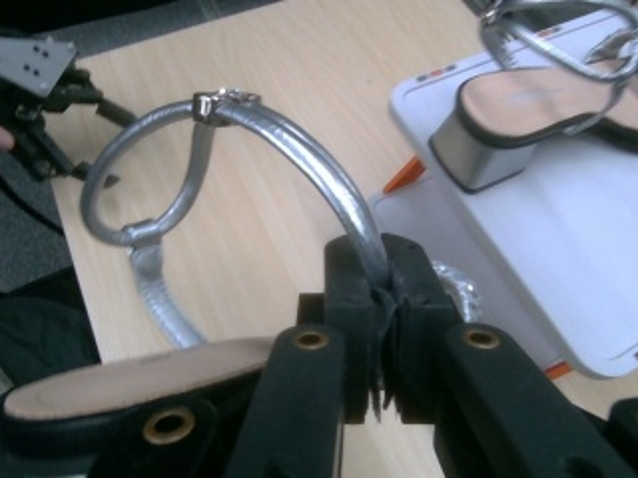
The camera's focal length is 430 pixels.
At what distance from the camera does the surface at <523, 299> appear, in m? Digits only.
0.258
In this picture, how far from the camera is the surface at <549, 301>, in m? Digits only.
0.251
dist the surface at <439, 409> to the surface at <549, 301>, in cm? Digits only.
20.9
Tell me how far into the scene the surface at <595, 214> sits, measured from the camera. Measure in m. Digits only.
0.281
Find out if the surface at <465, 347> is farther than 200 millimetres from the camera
No.
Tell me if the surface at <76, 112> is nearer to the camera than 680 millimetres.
Yes.
